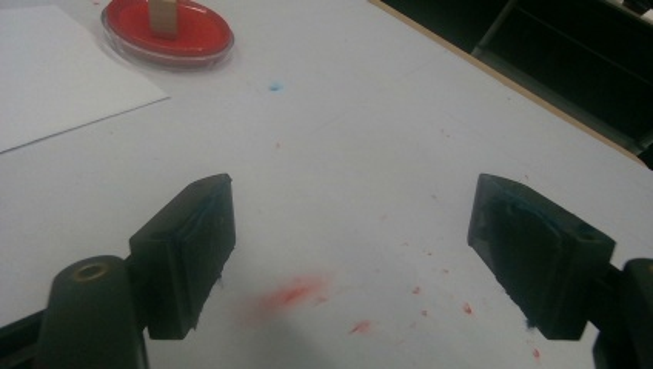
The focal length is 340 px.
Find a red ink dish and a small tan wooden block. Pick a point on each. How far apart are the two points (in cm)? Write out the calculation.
Red ink dish: at (200, 46), depth ≈ 21.1 cm
Small tan wooden block: at (159, 22), depth ≈ 20.1 cm
Offset across the image ≈ 2.5 cm
Depth offset = 21.1 − 20.1 = 1.0 cm
Total distance = √(offset across the image² + depth offset²) = √(2.5² + 1.0²) = 2.7 cm
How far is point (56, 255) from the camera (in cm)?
12.0
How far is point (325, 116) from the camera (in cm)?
23.2
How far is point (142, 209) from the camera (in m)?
0.142
